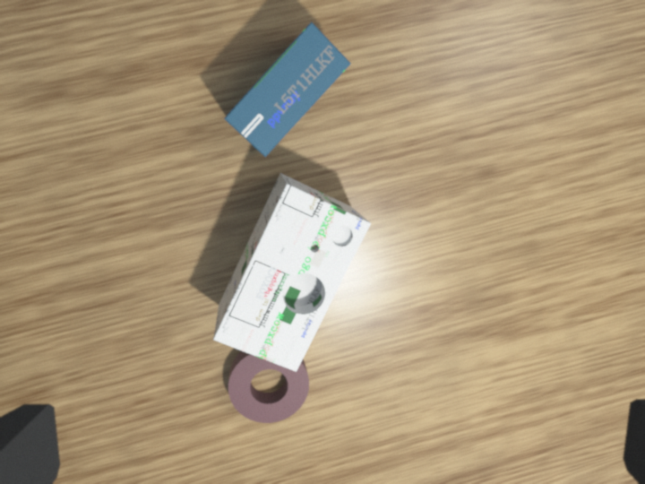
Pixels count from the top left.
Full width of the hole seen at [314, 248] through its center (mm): 6
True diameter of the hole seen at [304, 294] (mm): 31
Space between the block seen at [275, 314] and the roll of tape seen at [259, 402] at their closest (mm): 9
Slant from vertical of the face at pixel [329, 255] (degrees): 90
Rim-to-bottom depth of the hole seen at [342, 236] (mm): 5
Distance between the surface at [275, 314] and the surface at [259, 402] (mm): 113
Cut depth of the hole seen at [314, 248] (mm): 7
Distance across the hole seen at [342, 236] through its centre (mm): 15
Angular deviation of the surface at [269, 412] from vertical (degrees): 90
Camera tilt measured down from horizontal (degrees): 75
